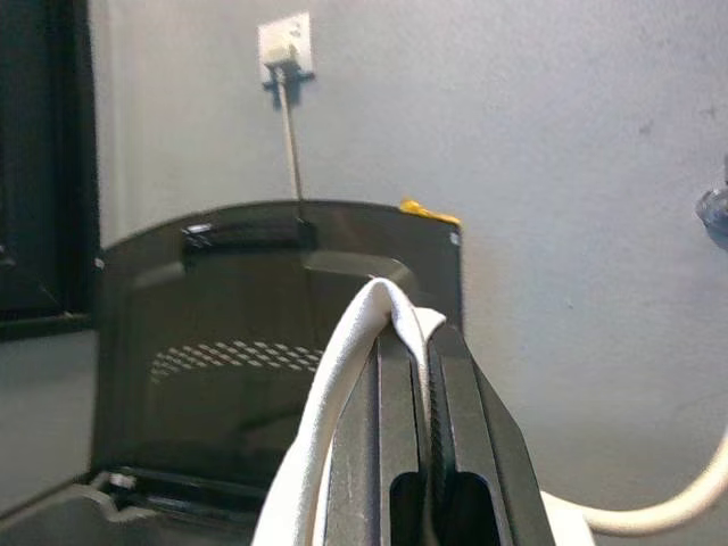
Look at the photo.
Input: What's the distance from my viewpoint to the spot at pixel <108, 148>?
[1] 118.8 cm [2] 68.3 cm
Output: 2
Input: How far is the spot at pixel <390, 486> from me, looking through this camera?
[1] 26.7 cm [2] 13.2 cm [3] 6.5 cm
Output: 3
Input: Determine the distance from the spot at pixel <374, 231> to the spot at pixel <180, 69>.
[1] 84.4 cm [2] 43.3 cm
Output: 2
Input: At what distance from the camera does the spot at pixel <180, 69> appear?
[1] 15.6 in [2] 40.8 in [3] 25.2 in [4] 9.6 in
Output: 3
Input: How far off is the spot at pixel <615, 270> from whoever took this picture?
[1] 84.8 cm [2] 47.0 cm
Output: 2
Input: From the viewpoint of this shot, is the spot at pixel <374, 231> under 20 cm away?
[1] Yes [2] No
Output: 2
